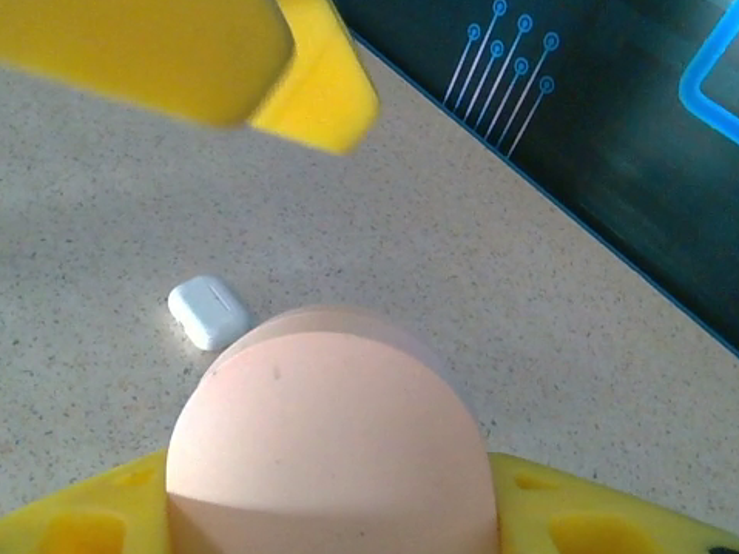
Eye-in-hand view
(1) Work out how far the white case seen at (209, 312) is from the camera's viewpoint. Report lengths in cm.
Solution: 42.2 cm
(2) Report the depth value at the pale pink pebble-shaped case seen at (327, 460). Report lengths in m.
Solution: 0.071 m
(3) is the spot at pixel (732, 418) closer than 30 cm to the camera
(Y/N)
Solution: N
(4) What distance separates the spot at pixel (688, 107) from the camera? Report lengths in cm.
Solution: 54.1 cm
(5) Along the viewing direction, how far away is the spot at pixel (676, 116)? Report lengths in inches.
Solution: 21.8 in
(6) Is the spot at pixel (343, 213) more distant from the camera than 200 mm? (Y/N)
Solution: Y
